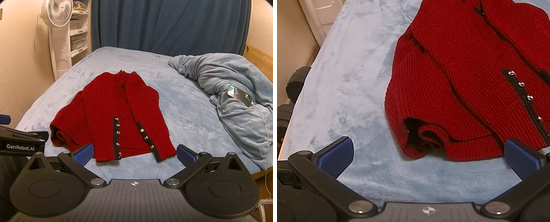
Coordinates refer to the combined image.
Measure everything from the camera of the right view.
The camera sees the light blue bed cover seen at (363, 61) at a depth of 55.2 cm.
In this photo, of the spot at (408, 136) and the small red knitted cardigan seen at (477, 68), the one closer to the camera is the spot at (408, 136).
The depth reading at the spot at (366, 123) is 43.1 cm.
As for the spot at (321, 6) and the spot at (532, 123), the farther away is the spot at (321, 6).
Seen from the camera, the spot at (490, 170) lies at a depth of 35.5 cm.
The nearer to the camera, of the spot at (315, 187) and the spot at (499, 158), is the spot at (315, 187).
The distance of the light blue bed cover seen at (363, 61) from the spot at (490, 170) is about 38.5 cm.
